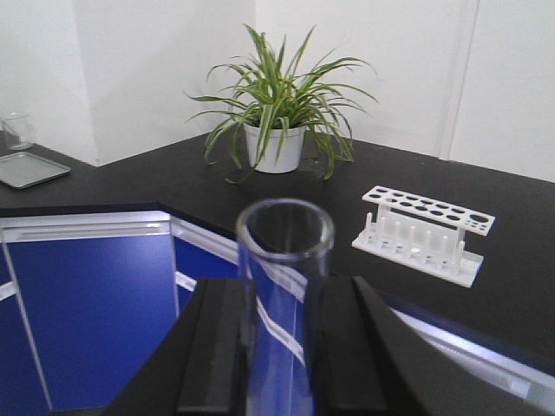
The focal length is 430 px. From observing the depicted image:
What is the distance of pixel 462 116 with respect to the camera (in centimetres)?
124.5

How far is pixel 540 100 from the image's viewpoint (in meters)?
1.12

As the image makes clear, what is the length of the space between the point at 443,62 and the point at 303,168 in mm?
502

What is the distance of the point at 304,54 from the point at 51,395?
4.290 feet

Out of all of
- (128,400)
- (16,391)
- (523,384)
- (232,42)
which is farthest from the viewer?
(232,42)

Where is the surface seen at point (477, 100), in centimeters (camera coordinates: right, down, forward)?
(55.8, -26.3, 120.8)

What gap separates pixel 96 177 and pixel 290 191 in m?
0.50

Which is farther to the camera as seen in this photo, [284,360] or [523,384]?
[523,384]

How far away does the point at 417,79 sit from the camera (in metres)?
1.28

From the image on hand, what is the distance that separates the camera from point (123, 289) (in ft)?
3.62

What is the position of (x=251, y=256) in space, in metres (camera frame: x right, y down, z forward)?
(-0.006, 0.014, 0.098)

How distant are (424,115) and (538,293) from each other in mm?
718

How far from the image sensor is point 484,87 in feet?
3.89

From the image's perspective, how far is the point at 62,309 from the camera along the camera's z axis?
3.623ft

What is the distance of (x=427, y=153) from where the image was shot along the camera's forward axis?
4.396ft

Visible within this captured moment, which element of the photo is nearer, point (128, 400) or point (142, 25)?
point (128, 400)

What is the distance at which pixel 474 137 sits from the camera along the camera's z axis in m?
1.24

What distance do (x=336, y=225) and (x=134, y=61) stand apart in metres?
0.72

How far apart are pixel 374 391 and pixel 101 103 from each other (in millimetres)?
1187

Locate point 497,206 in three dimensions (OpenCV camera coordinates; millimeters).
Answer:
(515, 28, 1014)

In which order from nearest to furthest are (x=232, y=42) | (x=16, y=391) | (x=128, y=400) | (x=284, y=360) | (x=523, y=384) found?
(x=128, y=400)
(x=284, y=360)
(x=523, y=384)
(x=16, y=391)
(x=232, y=42)

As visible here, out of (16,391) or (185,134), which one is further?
(185,134)

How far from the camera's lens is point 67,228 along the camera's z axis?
1008 mm
